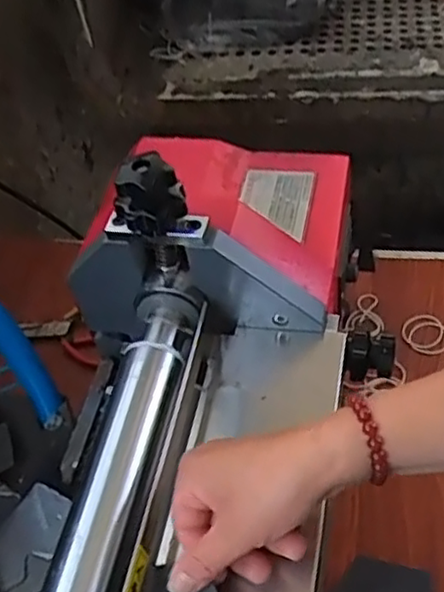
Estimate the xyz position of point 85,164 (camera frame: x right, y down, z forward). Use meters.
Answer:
(-0.243, -0.234, 1.323)

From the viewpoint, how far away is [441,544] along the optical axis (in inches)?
22.04

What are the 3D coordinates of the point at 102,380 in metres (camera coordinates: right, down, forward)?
(-0.099, 0.072, 0.581)

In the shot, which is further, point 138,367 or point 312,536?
point 138,367

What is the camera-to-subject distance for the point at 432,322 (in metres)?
0.745

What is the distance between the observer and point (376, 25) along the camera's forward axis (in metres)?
1.031

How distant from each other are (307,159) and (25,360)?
12.51 inches

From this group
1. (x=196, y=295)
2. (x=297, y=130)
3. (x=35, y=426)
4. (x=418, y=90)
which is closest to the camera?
(x=196, y=295)

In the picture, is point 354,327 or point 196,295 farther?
point 354,327

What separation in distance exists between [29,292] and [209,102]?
1.129 feet

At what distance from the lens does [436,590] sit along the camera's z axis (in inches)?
21.21

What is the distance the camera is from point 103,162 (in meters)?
1.396

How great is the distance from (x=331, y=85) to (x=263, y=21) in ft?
0.500

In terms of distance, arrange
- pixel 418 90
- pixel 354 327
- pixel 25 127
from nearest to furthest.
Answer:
pixel 354 327 < pixel 418 90 < pixel 25 127

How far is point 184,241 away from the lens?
19.06 inches

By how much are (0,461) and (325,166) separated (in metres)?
0.390

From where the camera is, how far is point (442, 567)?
0.550 m

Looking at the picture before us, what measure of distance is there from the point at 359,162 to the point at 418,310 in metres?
0.836

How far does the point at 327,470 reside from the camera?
34.9 centimetres

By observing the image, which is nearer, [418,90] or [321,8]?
[418,90]

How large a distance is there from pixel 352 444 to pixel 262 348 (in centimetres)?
19.4

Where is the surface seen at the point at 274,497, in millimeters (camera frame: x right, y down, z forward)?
(28, 108, 353)

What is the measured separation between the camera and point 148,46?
1.049 m
